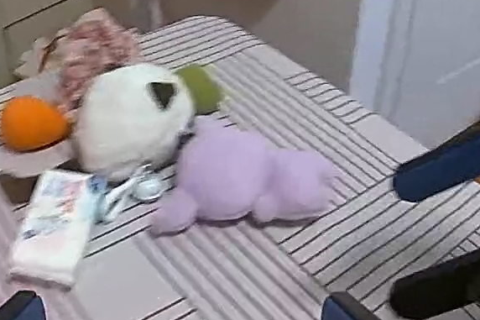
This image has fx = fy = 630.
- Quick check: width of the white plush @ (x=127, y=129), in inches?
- Looks like 2.7 in.
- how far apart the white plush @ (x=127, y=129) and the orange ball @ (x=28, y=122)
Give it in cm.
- That's roughly 9.1 cm.
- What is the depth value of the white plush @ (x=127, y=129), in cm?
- Estimated at 39.9 cm.
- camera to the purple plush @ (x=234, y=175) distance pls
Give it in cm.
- The purple plush @ (x=234, y=175) sits about 39.2 cm away.
